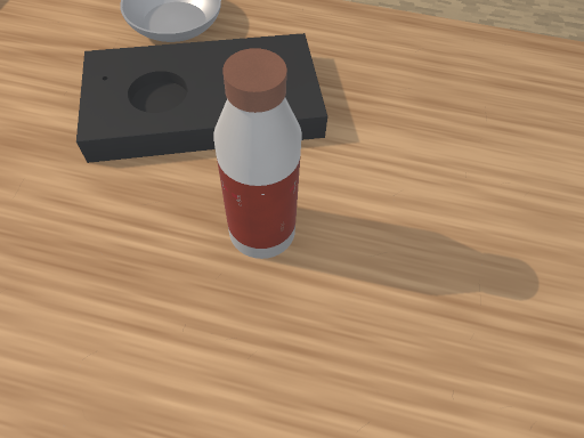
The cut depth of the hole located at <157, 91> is 1.1 centimeters.
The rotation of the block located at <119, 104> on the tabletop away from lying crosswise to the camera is 9 deg.
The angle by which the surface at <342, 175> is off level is 0 deg.
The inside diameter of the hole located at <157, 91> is 4.8 centimeters.
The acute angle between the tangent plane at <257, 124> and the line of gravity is 21 deg.
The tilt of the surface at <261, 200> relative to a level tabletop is 90 deg.
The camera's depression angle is 58 deg.
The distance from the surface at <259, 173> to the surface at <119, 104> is 18.4 centimeters.
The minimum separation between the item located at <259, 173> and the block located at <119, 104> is 5.6 centimeters.
